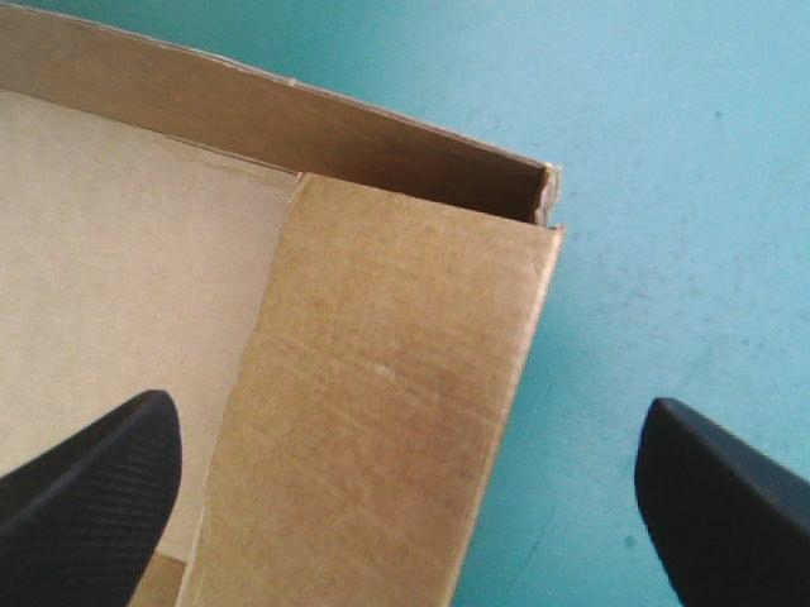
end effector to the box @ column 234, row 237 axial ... 0.156 meters.
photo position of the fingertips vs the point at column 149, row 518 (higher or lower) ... Higher.
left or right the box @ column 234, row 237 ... Left.
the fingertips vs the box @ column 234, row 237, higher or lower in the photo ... Lower.
